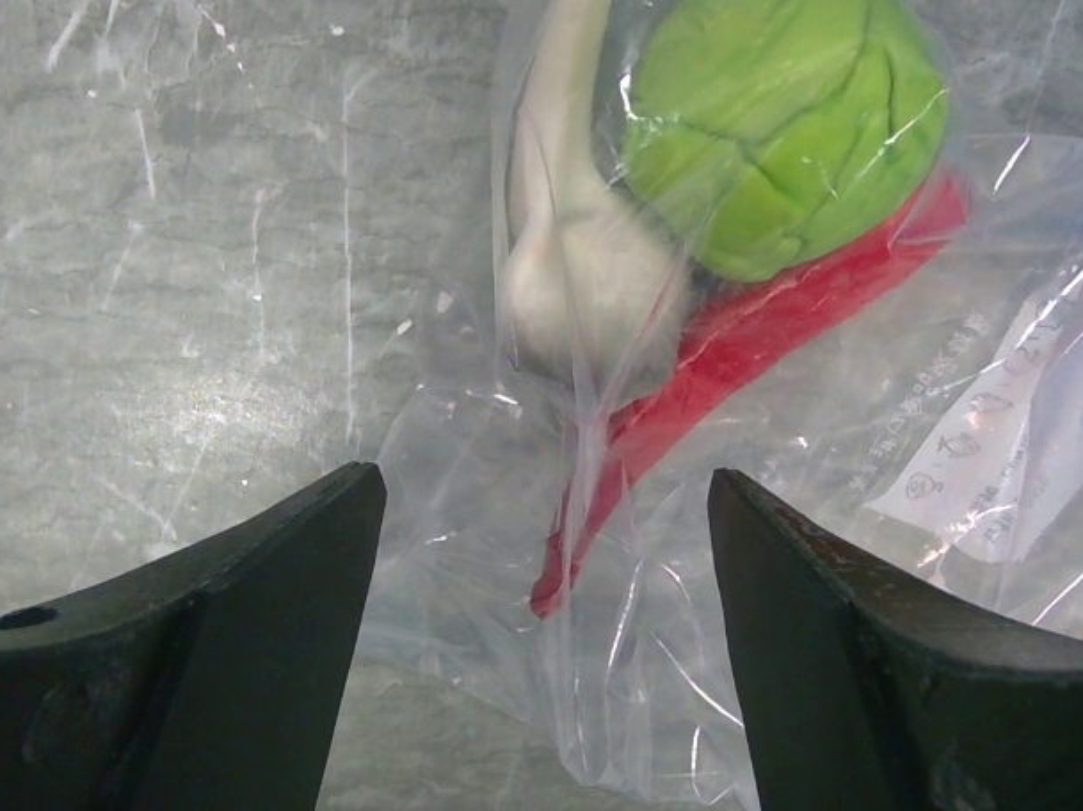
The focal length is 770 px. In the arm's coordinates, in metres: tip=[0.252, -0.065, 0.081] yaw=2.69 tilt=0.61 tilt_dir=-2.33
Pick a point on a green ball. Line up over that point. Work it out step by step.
Green ball: at (788, 91)
Going straight down, the gripper lands at: (499, 367)
Gap right in the image: about 0.050 m
Gap up in the image: about 0.072 m
Image right, in the arm's axes = (cos(yaw), sin(yaw)) = (cos(2.69), sin(2.69)) = (-0.900, 0.436)
Image up, in the arm's axes = (-sin(yaw), cos(yaw)) = (-0.436, -0.900)
Move = gap right * image right + gap up * image up = 0.050 * (-0.900, 0.436) + 0.072 * (-0.436, -0.900) = (-0.076, -0.043) m
Target = tip + move = (0.252, -0.065) + (-0.076, -0.043) = (0.176, -0.108) m
Length of the move = sqrt((-0.076)^2 + (-0.043)^2) = 0.087 m
Lined up before the move (within 0.02 m)? 0.087 >= 0.02, so no
